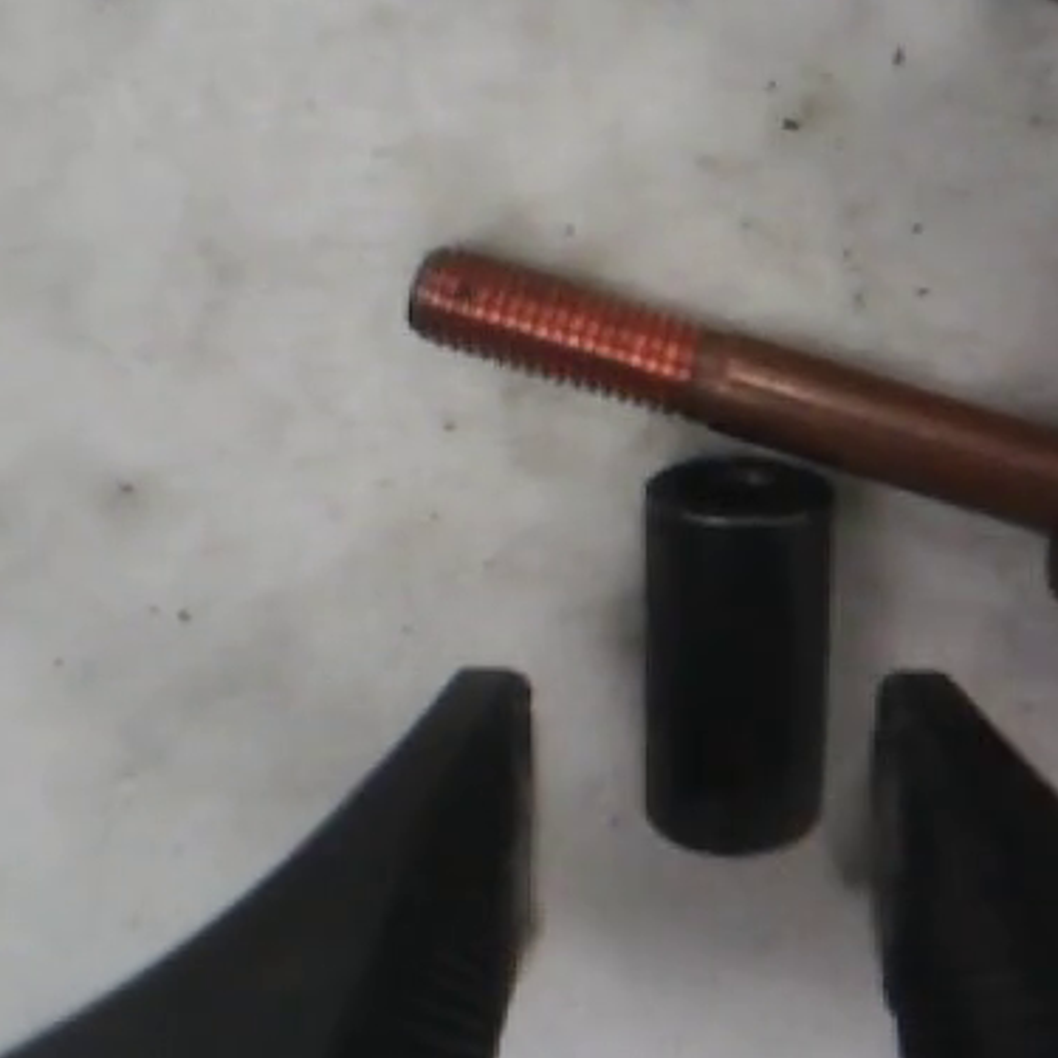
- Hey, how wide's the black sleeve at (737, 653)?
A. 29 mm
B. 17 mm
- B
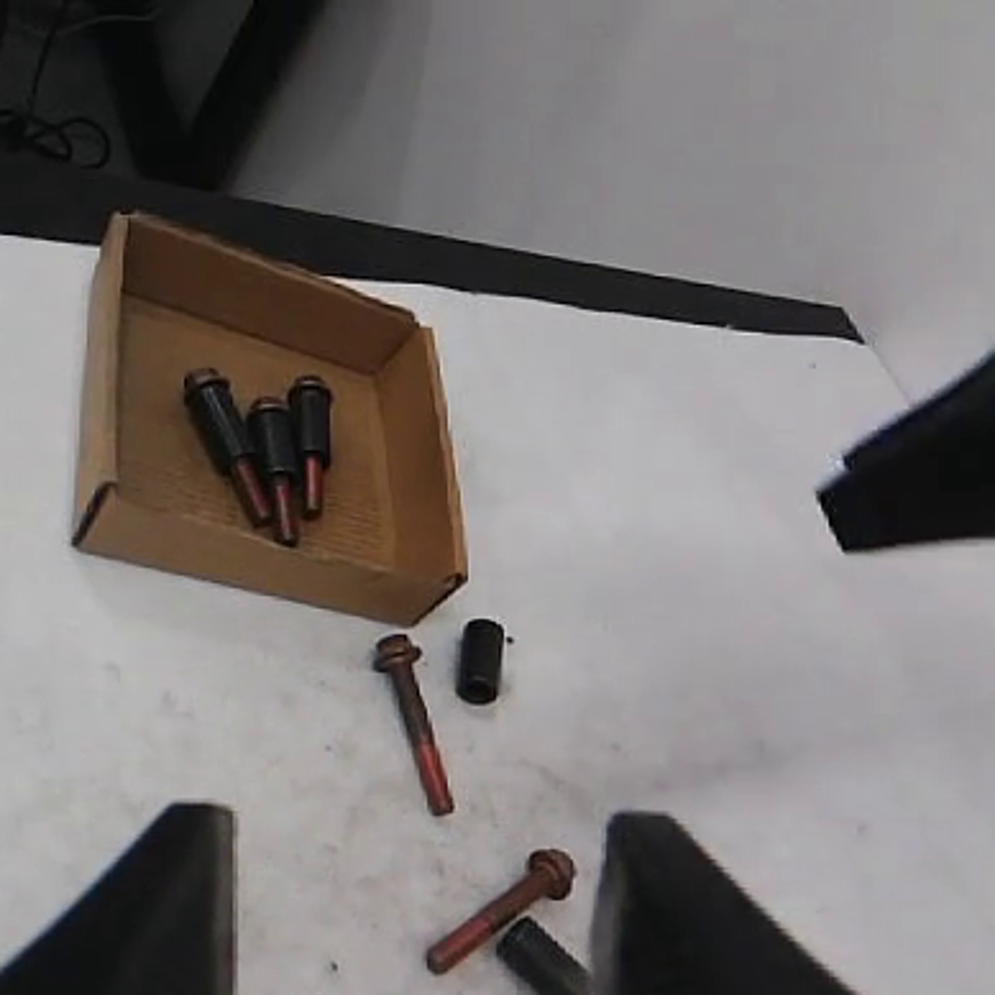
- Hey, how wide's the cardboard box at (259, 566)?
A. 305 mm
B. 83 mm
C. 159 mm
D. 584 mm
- C
